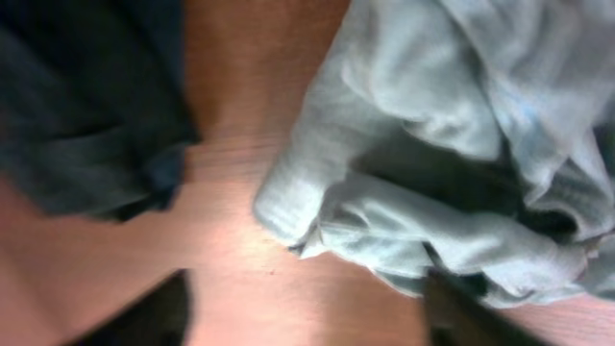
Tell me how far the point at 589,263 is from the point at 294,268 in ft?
0.678

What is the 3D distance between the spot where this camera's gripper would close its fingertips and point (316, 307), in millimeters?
222

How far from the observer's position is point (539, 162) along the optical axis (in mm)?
110

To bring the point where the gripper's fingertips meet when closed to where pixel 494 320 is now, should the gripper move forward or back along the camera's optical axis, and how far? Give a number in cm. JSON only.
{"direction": "back", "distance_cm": 3.3}

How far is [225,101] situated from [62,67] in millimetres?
95

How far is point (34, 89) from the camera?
0.172m

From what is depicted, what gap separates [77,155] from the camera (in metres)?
0.185

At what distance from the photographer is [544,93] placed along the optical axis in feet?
0.329

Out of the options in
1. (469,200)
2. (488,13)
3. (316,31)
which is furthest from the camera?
(316,31)

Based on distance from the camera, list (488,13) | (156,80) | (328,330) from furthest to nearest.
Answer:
(328,330)
(156,80)
(488,13)

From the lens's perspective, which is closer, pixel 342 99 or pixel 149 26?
pixel 342 99

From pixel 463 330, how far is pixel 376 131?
102 mm

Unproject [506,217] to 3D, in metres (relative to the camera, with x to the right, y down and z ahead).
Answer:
(0.077, 0.017, 0.120)

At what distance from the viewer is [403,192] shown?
13.0 centimetres

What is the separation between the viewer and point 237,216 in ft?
0.909

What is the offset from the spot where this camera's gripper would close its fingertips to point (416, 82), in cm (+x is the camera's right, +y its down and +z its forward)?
(3.9, -6.6, 1.3)

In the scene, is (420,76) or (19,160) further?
(19,160)

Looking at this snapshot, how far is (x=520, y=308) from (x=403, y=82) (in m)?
0.207

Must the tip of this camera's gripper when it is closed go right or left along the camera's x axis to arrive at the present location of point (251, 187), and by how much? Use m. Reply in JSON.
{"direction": "left", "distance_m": 0.046}

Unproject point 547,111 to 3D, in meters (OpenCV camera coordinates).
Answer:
(0.079, -0.021, 0.103)

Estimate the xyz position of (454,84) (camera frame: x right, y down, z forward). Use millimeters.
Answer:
(50, -31, 107)

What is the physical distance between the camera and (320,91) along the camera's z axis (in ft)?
0.530

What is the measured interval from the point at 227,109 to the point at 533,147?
0.188 m

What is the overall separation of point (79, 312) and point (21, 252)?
12.8cm

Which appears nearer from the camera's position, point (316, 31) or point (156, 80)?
point (316, 31)

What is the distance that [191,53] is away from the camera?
21.9cm

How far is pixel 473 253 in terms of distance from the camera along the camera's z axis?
0.398 ft
